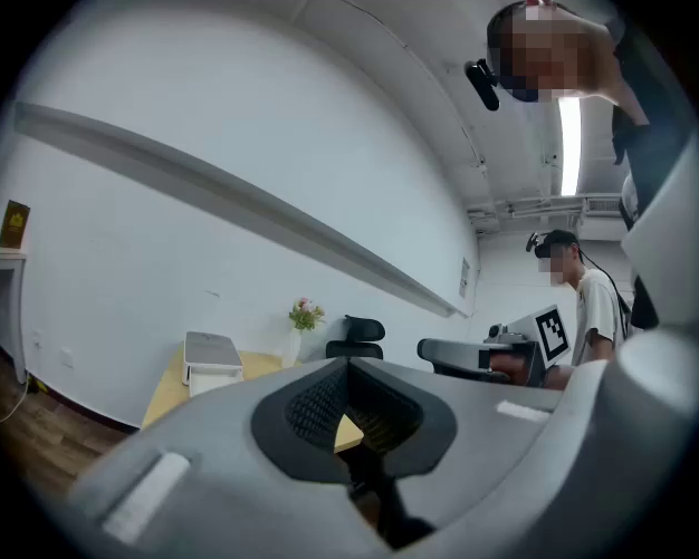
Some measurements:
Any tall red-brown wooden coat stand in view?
No
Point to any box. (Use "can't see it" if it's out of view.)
(x=212, y=358)
